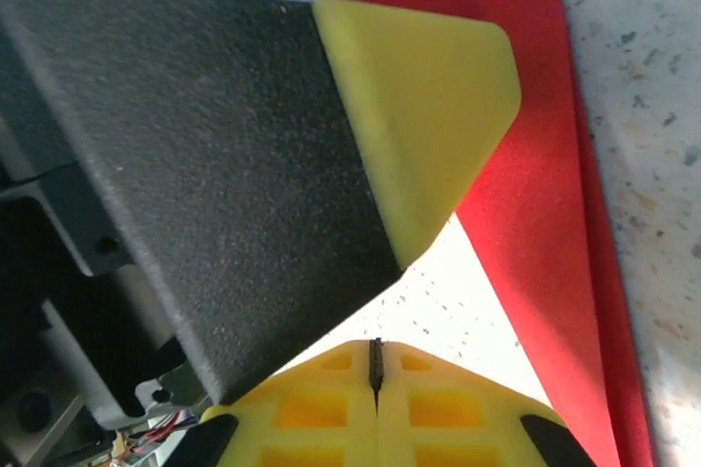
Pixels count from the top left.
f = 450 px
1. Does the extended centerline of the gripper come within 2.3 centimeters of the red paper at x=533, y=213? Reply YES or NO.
NO.
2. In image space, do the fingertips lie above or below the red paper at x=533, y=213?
Below.
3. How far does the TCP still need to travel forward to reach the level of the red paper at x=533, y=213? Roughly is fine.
About 2 centimeters.
